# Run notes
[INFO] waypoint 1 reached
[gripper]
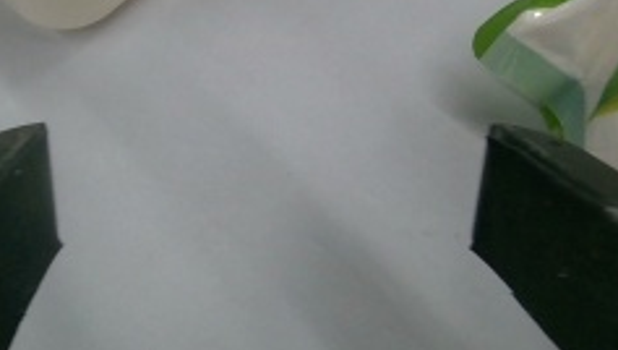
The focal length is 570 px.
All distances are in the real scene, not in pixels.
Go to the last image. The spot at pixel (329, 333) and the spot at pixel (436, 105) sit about 73mm from each other.
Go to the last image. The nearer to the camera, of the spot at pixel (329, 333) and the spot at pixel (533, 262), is the spot at pixel (533, 262).
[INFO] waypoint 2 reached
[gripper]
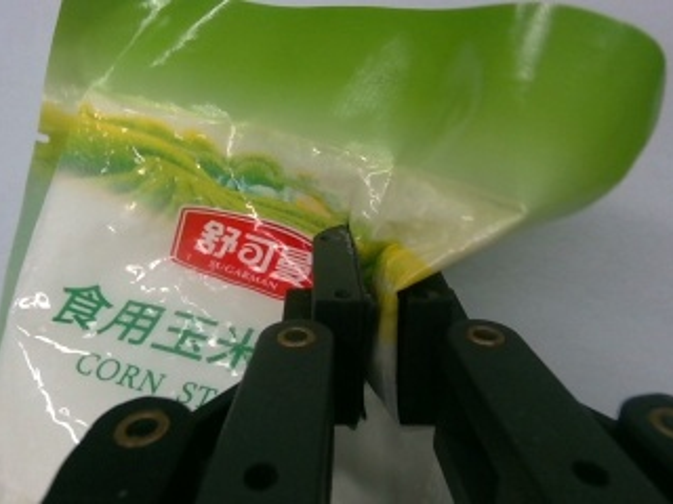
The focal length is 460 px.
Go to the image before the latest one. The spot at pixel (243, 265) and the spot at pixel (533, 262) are 80mm apart.
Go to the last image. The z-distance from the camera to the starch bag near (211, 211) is 129mm.
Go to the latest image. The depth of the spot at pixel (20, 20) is 185mm.
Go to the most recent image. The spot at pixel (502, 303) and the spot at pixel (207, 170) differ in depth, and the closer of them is the spot at pixel (502, 303).
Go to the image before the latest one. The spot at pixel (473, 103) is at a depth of 171mm.
